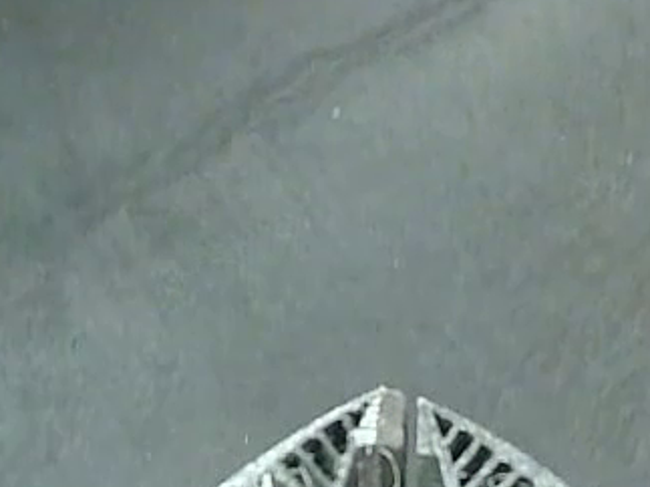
From where the picture was taken, the point at column 53, row 17 is about 32.0 centimeters away.
From the lens, the point at column 457, row 216 is about 27.8 centimeters away.
From the lens, the point at column 97, row 226 is about 28.1 centimeters away.
In camera coordinates, the point at column 208, row 214 has a depth of 28.2 centimeters.
